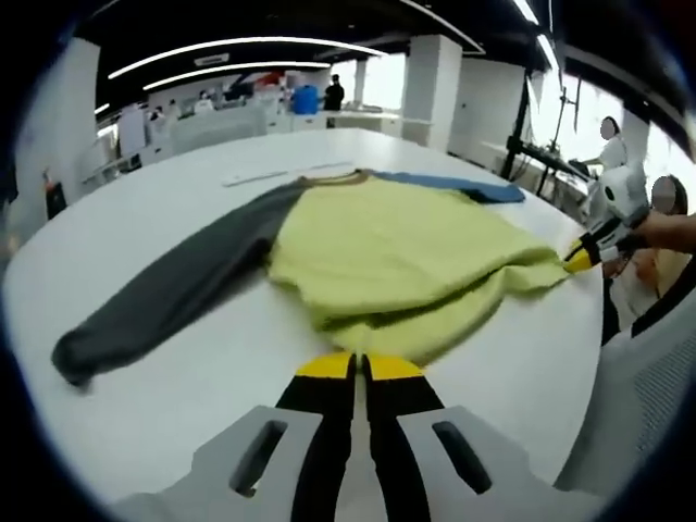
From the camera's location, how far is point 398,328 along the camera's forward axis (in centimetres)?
15.4

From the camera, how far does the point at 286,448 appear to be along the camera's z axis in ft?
0.147

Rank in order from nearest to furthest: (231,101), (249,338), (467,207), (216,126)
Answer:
1. (249,338)
2. (467,207)
3. (216,126)
4. (231,101)

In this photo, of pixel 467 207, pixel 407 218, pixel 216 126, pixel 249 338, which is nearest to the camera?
pixel 249 338

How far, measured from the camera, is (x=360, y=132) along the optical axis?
935 millimetres

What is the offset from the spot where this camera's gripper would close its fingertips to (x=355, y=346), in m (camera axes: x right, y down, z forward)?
(0.001, 0.005, 0.012)

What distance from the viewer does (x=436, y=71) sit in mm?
2894

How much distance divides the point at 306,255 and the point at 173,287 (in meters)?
0.142

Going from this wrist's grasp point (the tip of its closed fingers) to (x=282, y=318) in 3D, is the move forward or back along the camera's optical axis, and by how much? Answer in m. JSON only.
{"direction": "forward", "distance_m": 0.044}

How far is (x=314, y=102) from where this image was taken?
2158 millimetres

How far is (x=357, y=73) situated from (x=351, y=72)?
20.9 centimetres

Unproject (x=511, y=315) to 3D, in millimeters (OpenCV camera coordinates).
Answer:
(146, 56, 179)

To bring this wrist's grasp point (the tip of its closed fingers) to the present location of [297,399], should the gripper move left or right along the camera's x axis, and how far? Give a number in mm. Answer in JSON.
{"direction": "left", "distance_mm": 20}

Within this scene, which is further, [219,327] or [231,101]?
[231,101]

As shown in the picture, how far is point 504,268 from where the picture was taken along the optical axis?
20.9 centimetres

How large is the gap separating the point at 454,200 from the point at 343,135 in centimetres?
64.9

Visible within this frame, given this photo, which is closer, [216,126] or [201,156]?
[201,156]

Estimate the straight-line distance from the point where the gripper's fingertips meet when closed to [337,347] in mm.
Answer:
31

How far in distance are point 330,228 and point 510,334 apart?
22.0cm

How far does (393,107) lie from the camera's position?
4.282m

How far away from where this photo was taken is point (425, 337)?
0.150 metres

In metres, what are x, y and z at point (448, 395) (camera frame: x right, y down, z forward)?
(0.060, 0.091, 0.124)

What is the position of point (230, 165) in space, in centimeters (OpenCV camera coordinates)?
(-31.9, -22.7, 48.2)

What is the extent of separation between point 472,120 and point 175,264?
5110mm

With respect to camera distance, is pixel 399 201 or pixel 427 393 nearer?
pixel 427 393

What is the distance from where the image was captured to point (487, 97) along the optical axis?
3184 millimetres

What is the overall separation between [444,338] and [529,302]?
12.5cm
